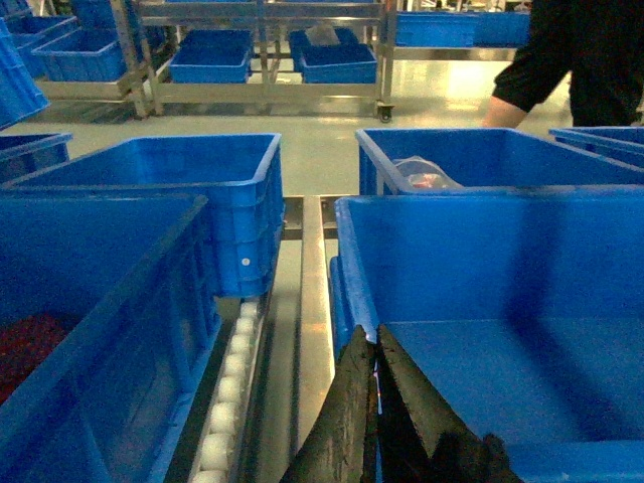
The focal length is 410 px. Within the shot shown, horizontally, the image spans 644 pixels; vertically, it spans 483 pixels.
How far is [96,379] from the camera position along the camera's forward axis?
0.230 meters

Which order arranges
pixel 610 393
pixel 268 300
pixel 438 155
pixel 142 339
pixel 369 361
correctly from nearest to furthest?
pixel 369 361 < pixel 142 339 < pixel 610 393 < pixel 268 300 < pixel 438 155

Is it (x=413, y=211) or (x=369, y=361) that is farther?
(x=413, y=211)

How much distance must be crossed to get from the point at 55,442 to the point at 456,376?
1.176ft

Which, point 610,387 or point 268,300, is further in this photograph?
point 268,300

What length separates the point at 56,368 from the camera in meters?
0.196

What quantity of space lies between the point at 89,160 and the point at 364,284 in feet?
2.136

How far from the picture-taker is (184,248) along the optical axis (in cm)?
38.1

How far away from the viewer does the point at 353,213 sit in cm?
43.5

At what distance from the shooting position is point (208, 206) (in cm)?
50.0

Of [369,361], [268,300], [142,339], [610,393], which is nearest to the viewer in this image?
[369,361]

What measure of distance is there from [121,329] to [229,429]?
168mm

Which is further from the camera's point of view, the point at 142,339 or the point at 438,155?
the point at 438,155

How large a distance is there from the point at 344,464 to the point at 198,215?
0.386m

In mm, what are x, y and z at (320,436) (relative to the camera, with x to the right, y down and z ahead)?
(-2, 31, 66)

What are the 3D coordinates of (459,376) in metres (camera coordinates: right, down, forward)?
(0.137, 0.135, 0.431)

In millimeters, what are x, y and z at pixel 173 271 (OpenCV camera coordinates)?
(-135, 18, 351)

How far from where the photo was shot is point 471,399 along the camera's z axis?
0.405 meters

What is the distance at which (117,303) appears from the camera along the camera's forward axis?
9.84 inches

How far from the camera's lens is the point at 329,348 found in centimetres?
45.0

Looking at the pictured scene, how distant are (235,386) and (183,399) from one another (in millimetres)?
60

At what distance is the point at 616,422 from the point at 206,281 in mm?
437

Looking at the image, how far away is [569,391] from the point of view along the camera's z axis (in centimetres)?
41.3
